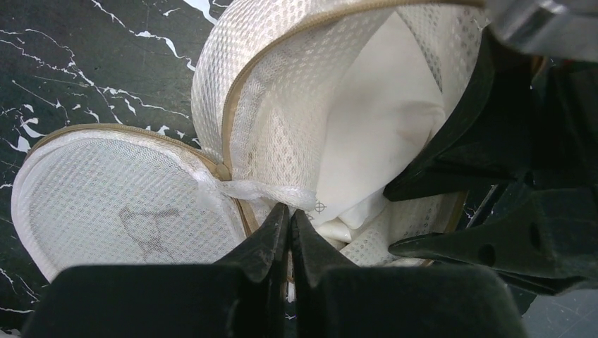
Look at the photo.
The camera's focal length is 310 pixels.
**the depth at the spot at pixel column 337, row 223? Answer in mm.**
roughly 173 millimetres

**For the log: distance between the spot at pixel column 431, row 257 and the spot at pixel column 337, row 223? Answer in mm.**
roughly 51 millimetres

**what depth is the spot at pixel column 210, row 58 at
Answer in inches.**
roughly 5.0 inches

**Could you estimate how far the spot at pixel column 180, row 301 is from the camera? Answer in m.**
roughly 0.031 metres

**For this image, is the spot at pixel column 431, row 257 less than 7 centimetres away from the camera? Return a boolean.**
false

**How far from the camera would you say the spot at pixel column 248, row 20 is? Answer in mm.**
roughly 117 millimetres

